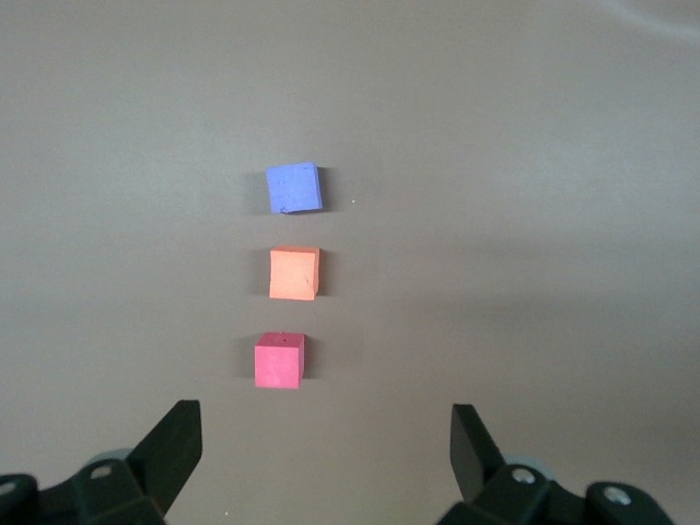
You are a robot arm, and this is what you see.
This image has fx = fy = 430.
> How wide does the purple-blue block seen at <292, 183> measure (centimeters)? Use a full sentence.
Edge to edge, the purple-blue block seen at <292, 183> spans 6.3 cm.
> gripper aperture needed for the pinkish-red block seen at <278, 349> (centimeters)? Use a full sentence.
Edge to edge, the pinkish-red block seen at <278, 349> spans 6.5 cm.
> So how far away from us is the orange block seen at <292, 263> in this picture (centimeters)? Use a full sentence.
From the lens, the orange block seen at <292, 263> is about 55.1 cm away.
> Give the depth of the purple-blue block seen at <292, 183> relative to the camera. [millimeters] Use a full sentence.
The range from the camera to the purple-blue block seen at <292, 183> is 537 mm.
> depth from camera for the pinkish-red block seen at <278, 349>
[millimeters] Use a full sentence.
From where the picture was taken, the pinkish-red block seen at <278, 349> is about 570 mm away.
